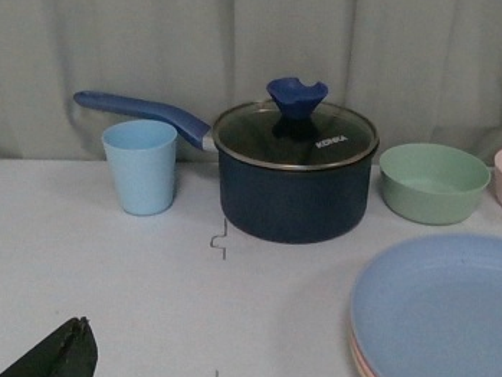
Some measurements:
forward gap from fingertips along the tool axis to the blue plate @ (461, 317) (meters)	0.280
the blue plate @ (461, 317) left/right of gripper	right
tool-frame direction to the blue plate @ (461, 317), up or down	down
